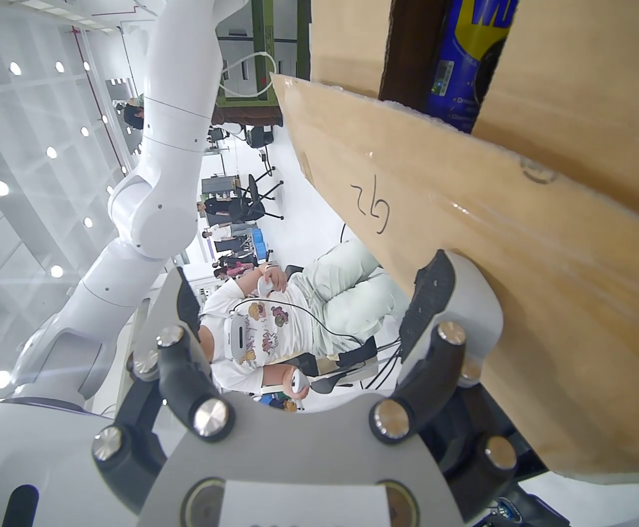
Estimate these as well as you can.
Out of the spot at pixel <108, 493> and the spot at pixel <303, 288>, closest to the camera is the spot at pixel <108, 493>.
The depth gap between the spot at pixel <444, 306> and the farther spot at pixel <309, 298> is 88.2 cm.
Along the camera's viewing axis, the spot at pixel <325, 241> is 220.2 cm out.
Measured from the camera, the spot at pixel <379, 400> is 6.1 cm away.
The range from the camera to the spot at pixel <497, 480> is 5.0 cm.
